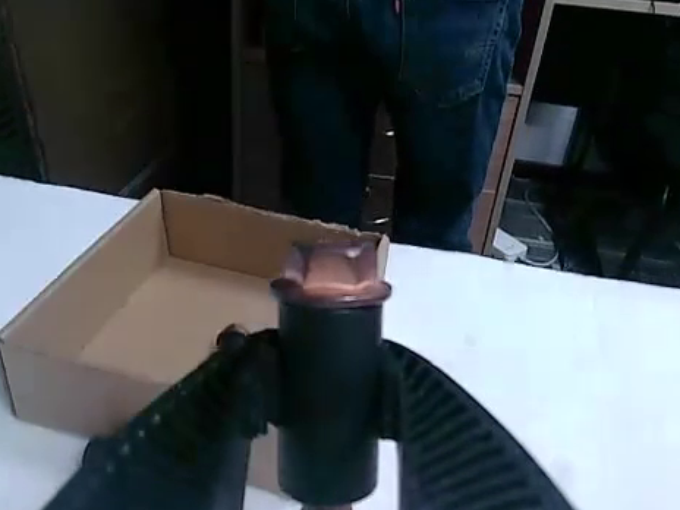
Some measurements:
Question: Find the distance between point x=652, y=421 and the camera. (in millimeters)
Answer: about 349 mm

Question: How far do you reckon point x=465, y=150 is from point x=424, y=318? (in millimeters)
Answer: about 512 mm

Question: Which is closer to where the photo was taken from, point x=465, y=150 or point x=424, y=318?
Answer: point x=424, y=318

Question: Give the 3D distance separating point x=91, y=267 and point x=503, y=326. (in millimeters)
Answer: about 244 mm

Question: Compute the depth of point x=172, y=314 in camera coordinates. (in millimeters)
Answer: about 397 mm

